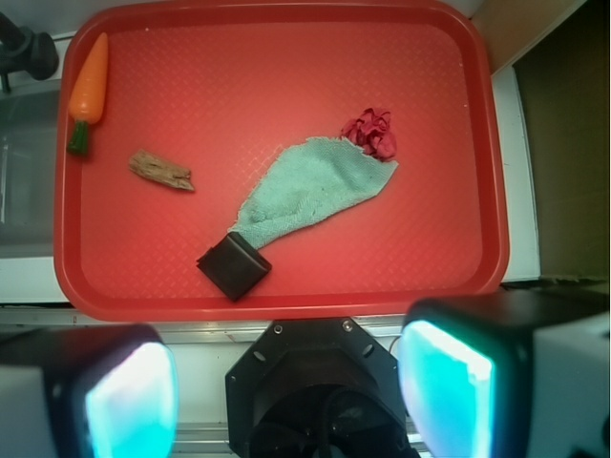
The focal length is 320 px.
Let me know the length of the rough brown-grey wood chip. Give it in centimeters. Format: JSON

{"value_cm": 5.8}

Not the length, the width: how wide is the rough brown-grey wood chip in centimeters? Format: JSON

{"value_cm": 2.2}

From where this photo was taken, how far away is the orange toy carrot in centimeters? Format: JSON

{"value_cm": 27.4}

